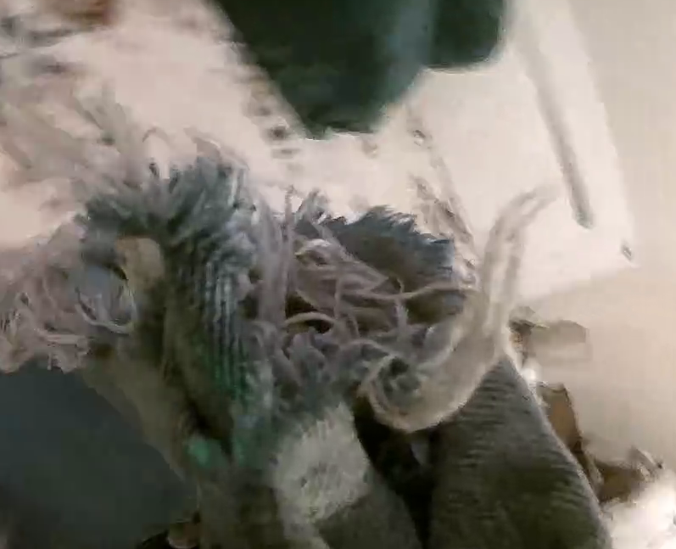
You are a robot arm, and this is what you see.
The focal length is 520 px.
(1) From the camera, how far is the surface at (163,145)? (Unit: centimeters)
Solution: 55.4 cm
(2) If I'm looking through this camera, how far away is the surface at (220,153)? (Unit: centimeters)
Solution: 64.1 cm
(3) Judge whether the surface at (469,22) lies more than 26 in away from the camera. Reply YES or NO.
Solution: YES
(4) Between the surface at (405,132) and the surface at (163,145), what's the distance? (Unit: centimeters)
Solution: 83.5 cm
